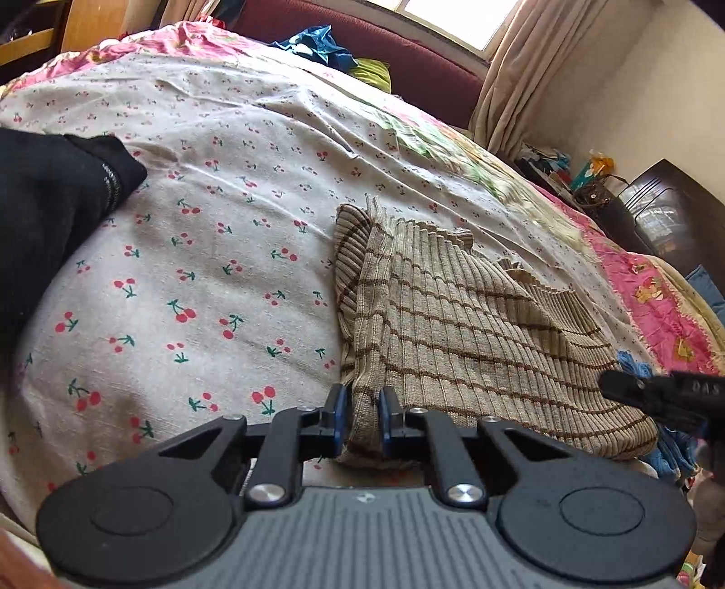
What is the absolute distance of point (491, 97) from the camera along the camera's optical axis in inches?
63.08

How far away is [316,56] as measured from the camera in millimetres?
1369

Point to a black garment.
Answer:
(50, 213)

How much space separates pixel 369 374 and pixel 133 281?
140mm

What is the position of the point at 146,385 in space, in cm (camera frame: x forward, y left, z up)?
(11.9, 9.2, -3.0)

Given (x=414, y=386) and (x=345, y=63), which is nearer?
(x=414, y=386)

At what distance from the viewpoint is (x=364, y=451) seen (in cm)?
14.5

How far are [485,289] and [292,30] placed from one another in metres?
2.013

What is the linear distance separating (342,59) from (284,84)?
1.428 m

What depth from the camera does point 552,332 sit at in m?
0.277

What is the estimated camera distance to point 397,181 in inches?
15.79

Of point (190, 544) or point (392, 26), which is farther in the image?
point (392, 26)

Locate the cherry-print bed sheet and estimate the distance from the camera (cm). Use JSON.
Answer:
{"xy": [218, 254], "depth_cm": 19.8}

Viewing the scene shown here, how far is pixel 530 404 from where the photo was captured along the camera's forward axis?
0.685 feet

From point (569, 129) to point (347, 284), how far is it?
2394mm

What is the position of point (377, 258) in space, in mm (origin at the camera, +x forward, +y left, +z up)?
(232, -8, 39)

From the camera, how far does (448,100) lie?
1.709 meters

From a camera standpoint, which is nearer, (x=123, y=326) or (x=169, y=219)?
(x=123, y=326)

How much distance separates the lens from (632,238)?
1.090 metres
